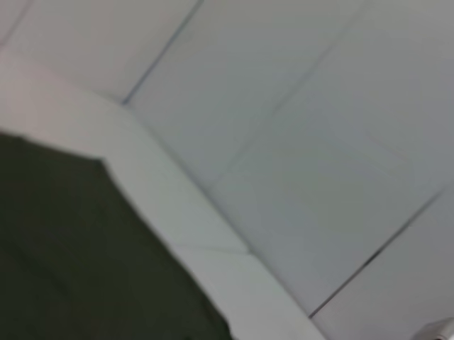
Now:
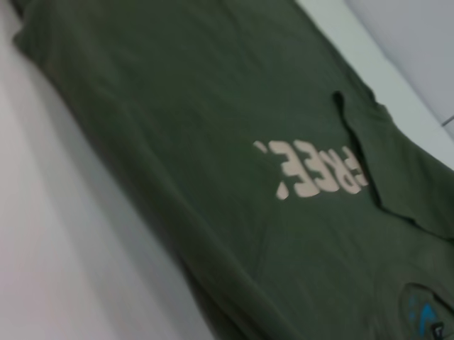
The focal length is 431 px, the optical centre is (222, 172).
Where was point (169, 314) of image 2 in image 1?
out of view
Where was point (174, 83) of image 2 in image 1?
out of view
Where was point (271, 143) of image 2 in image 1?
out of view
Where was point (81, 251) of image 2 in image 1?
out of view
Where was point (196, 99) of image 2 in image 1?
out of view
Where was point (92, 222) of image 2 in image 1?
out of view
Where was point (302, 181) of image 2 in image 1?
out of view
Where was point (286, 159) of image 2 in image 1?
out of view
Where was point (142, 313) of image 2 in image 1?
out of view
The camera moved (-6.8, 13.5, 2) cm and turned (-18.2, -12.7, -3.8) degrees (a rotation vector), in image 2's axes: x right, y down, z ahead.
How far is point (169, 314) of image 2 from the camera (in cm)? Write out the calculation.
Same point in image 1: out of view, so can't triangulate
Estimated depth ≈ 20.1 cm
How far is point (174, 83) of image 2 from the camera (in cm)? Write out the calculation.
Same point in image 1: out of view, so can't triangulate
Estimated depth ≈ 31.5 cm
